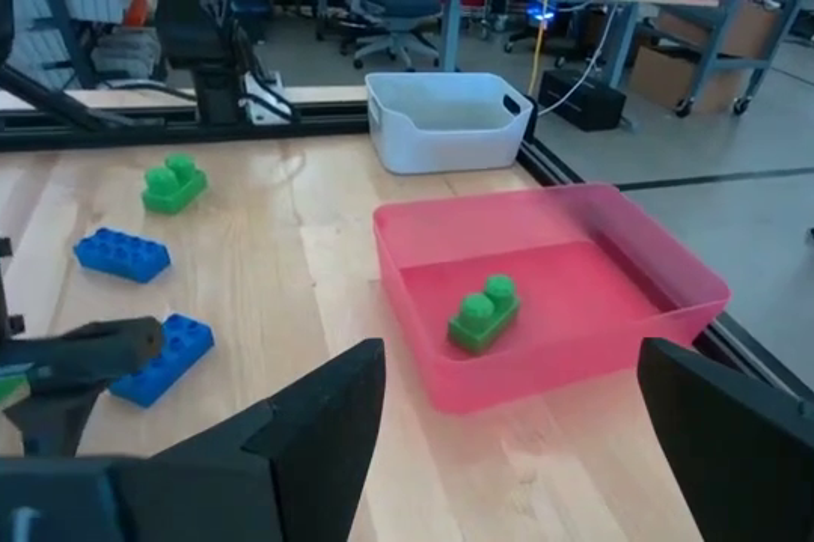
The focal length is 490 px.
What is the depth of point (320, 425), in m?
0.071
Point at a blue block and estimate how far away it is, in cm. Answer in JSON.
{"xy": [142, 386], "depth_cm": 30.3}
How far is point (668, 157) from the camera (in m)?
2.641
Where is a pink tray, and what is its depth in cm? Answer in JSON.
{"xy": [615, 286], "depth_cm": 46.1}
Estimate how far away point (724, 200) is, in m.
2.337
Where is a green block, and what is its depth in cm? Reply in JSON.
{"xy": [484, 316], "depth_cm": 36.3}
